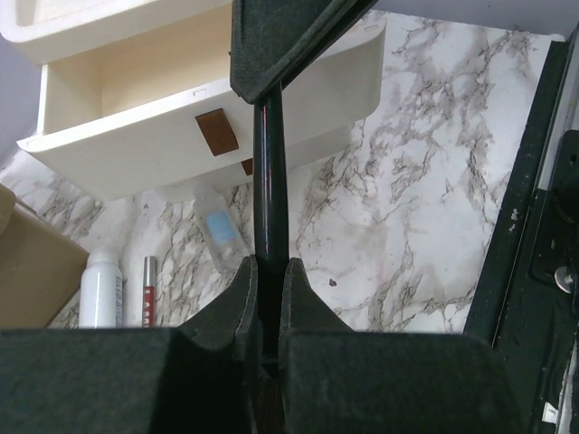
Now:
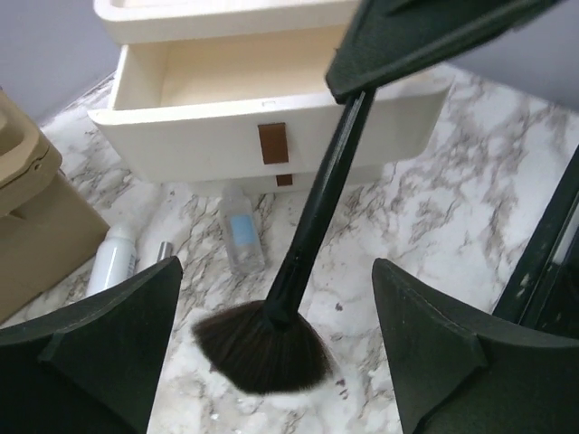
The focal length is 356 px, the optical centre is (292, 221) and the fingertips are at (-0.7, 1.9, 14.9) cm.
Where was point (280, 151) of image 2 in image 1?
[227, 139]
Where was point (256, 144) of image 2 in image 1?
[199, 136]
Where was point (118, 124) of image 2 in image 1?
[50, 148]
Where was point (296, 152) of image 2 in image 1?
[244, 136]
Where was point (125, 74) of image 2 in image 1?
[49, 95]
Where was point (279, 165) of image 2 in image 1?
[231, 154]
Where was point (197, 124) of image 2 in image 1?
[132, 129]
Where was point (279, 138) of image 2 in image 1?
[221, 126]
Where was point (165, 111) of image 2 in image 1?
[96, 124]
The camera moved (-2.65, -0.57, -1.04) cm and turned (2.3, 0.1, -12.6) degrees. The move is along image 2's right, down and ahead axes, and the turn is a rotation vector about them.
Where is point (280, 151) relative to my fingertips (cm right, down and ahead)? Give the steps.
In image 1: (227, 139)
Lens distortion: small
With the camera's turn undone = (227, 139) rotated by (-2.3, -0.1, 12.6) degrees = (245, 142)
Shift in x = 245 − 280 = -35 px
Pixels from centre = 245 − 292 = -47 px
Depth = (focal length × move right − pixels from centre × move ahead) ÷ shift = (356 × (-2.65) − (-47) × (-1.04)) ÷ (-35) = (-943.4 − 48.88) ÷ (-35) = -992.28 ÷ (-35) = 28.4 cm
Right of the camera = (x − centre x) × depth ÷ focal length = (280 − 292) × 28.4 ÷ 356 = -1.0 cm
Down from the camera = (y − centre y) × depth ÷ focal length = (151 − 221) × 28.4 ÷ 356 = -5.6 cm
Offset = (right, down, depth) − fingertips = (-1.0, -5.6, 28.4) − (-0.7, 1.9, 14.9) = (-0.3, -7.5, 13.5) cm
Between the fingers? no
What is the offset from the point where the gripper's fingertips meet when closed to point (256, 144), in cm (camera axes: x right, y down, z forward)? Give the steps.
In image 1: (199, 136)
Lens distortion: small
With the camera's turn undone = (199, 136) rotated by (-2.3, -0.1, 12.6) degrees = (218, 133)
Shift in x = 218 − 256 = -38 px
Pixels from centre = 218 − 292 = -74 px
Depth = (focal length × move right − pixels from centre × move ahead) ÷ shift = (356 × (-2.65) − (-74) × (-1.04)) ÷ (-38) = (-943.4 − 76.96) ÷ (-38) = -1020.36 ÷ (-38) = 26.9 cm
Right of the camera = (x − centre x) × depth ÷ focal length = (256 − 292) × 26.9 ÷ 356 = -2.7 cm
Down from the camera = (y − centre y) × depth ÷ focal length = (144 − 221) × 26.9 ÷ 356 = -5.8 cm
Offset = (right, down, depth) − fingertips = (-2.7, -5.8, 26.9) − (-0.7, 1.9, 14.9) = (-2.0, -7.7, 12.0) cm
Between the fingers? no
